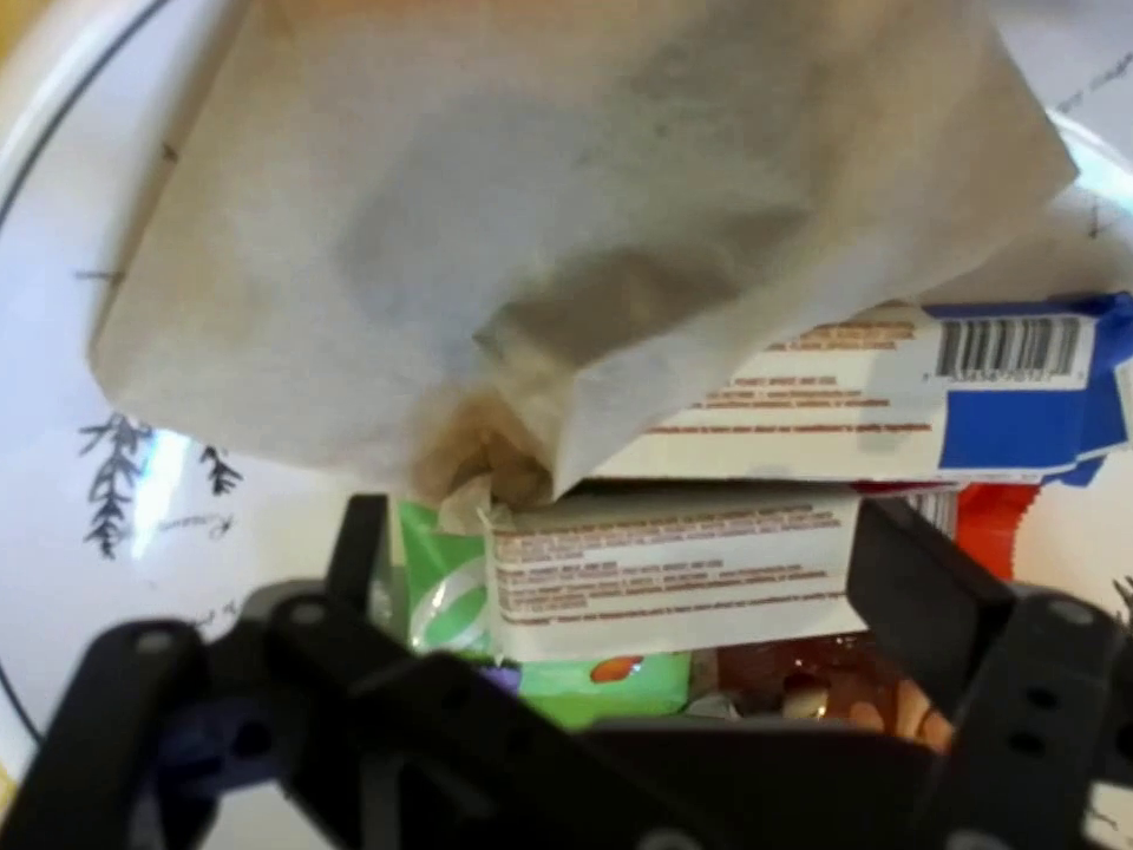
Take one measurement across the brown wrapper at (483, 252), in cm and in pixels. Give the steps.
Actual span ~ 14.7 cm
Endpoints: (136, 252), (990, 252)
Apparent span = 990 - 136 = 854 px
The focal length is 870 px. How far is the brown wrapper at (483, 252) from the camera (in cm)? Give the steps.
Distance = focal length * actual span / apparent span = 870 * 14.7 / 854 = 15.0 cm
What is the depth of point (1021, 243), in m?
0.174
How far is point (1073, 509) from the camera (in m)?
0.204
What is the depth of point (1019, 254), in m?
0.175
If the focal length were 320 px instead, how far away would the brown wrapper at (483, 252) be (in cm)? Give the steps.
Distance = focal length * actual span / apparent span = 320 * 14.7 / 854 = 5.5 cm
